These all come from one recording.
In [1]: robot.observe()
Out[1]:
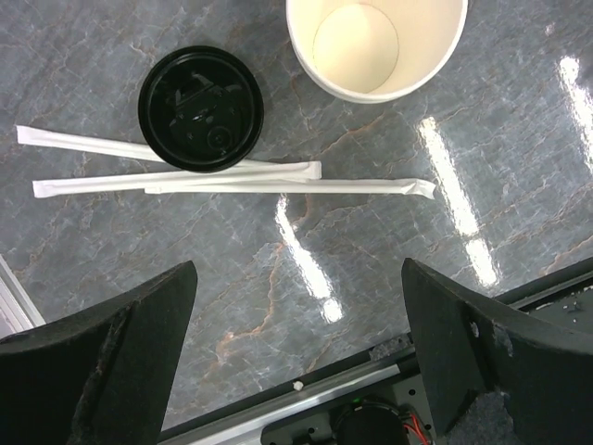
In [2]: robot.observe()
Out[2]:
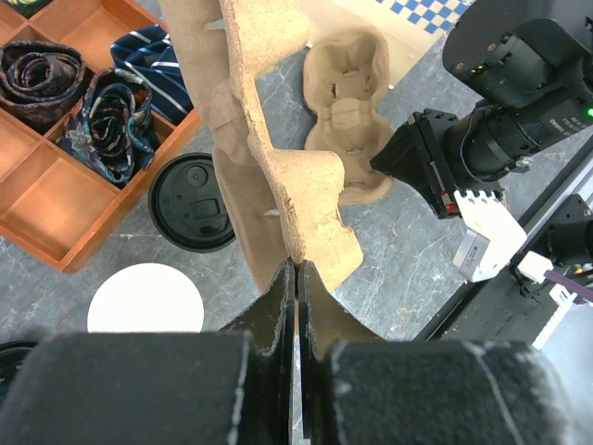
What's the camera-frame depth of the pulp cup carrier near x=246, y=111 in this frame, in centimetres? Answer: 14.2
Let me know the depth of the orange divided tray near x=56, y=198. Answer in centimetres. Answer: 36.7
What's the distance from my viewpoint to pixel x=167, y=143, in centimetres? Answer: 36.6
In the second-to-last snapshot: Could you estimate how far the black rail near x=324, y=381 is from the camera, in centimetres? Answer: 34.0
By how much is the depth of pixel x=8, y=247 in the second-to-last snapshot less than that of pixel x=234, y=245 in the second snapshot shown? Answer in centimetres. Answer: 9.8
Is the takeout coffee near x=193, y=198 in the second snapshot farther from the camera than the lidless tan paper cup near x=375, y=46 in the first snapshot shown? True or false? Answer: True
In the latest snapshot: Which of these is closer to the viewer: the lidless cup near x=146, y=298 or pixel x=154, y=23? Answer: lidless cup near x=146, y=298
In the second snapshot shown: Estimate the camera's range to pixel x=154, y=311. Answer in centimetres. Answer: 30.0
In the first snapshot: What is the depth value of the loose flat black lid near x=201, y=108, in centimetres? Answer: 27.4
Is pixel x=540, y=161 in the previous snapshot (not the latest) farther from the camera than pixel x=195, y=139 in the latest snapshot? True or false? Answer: False
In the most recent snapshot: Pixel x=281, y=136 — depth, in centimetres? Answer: 45.8
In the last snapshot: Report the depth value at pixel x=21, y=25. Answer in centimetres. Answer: 34.2
